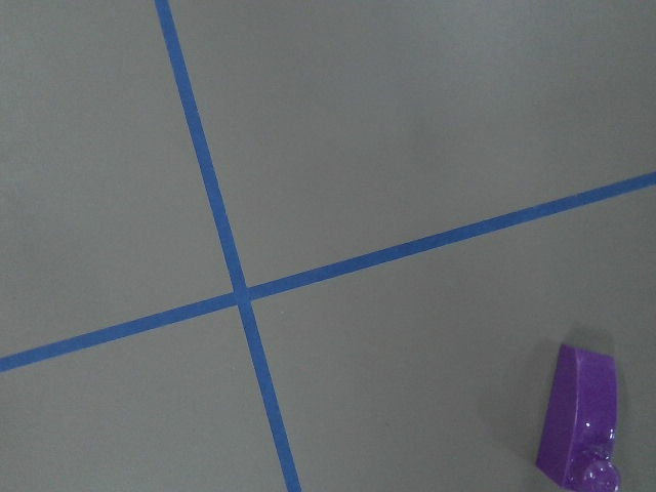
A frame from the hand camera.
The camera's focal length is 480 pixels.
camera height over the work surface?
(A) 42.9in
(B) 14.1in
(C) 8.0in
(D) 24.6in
B
